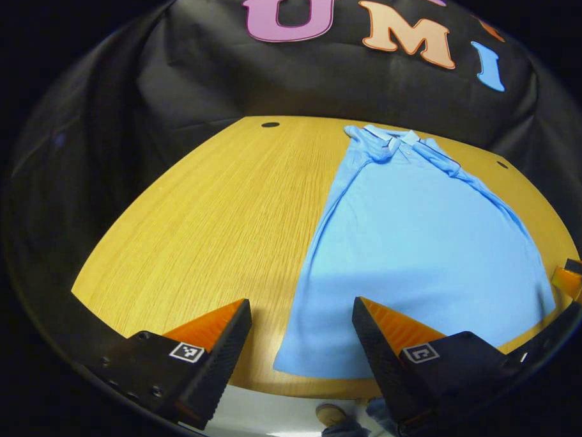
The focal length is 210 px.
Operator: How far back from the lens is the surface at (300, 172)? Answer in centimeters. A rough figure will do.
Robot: Approx. 32 cm
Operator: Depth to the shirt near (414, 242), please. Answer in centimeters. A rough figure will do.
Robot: Approx. 20 cm
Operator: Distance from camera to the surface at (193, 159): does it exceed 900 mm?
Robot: No
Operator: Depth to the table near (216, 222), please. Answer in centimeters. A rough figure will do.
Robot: Approx. 23 cm
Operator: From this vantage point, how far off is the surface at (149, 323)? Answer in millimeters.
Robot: Approx. 131 mm
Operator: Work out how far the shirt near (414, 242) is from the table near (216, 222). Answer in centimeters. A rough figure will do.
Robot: Approx. 23 cm
